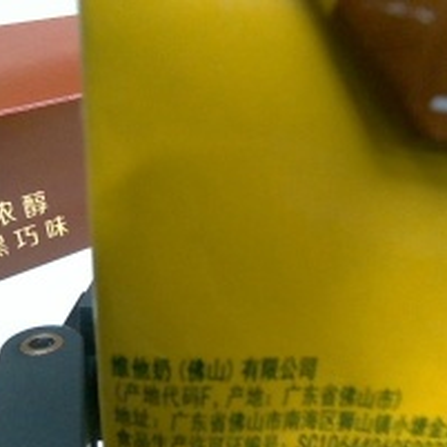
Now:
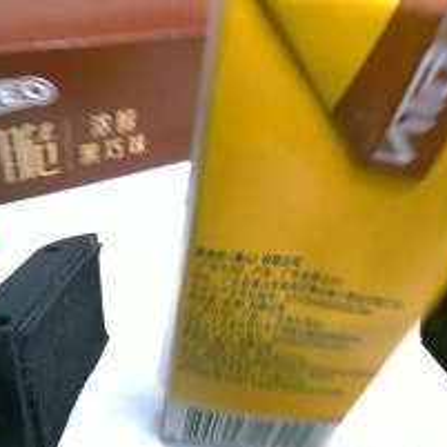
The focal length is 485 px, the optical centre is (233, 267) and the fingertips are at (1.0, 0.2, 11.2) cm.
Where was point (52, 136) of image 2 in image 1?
out of view
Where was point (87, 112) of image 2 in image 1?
out of view
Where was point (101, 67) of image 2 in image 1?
out of view
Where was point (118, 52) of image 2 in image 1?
[9, 126]
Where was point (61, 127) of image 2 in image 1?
out of view
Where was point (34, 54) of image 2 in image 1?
out of view
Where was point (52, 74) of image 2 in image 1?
out of view
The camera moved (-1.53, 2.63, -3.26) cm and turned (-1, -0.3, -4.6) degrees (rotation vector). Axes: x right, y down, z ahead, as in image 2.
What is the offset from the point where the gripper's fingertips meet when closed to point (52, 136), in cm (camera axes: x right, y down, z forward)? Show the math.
Same point in image 1: out of view, so can't triangulate
Estimated depth ≈ 15.5 cm
Right of the camera = (x - centre x) × depth / focal length = (52 - 233) × 15.5 / 485 = -5.8 cm
Down from the camera = (y - centre y) × depth / focal length = (136 - 267) × 15.5 / 485 = -4.2 cm
Offset = (right, down, depth) - fingertips = (-5.8, -4.2, 15.5) - (1.0, 0.2, 11.2) = (-6.8, -4.4, 4.3) cm
Would closing now pinch that exact spot? no
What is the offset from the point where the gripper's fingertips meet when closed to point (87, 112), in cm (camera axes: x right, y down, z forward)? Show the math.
Same point in image 1: out of view, so can't triangulate
Estimated depth ≈ 15.5 cm
Right of the camera = (x - centre x) × depth / focal length = (87 - 233) × 15.5 / 485 = -4.7 cm
Down from the camera = (y - centre y) × depth / focal length = (112 - 267) × 15.5 / 485 = -5.0 cm
Offset = (right, down, depth) - fingertips = (-4.7, -5.0, 15.5) - (1.0, 0.2, 11.2) = (-5.7, -5.2, 4.3) cm
Would closing now pinch that exact spot? no
